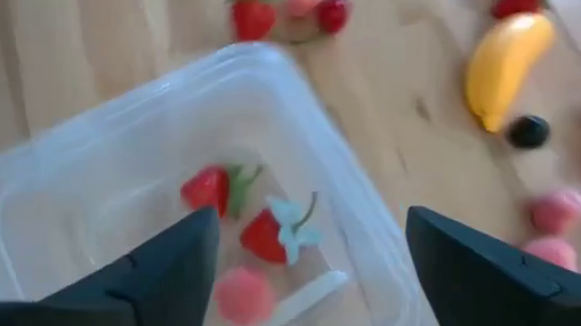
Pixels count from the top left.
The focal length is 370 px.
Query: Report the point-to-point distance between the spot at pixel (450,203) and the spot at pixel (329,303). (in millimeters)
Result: About 104 millimetres
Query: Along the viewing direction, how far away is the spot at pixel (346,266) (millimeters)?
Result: About 234 millimetres
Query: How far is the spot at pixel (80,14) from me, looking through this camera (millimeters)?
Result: About 263 millimetres
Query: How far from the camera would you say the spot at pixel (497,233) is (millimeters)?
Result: About 247 millimetres
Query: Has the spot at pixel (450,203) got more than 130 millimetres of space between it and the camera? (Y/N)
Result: Y
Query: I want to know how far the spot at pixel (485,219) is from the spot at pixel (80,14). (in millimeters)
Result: About 316 millimetres
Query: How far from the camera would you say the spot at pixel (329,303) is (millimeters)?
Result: About 227 millimetres
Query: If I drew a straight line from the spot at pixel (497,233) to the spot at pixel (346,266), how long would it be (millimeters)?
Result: About 104 millimetres
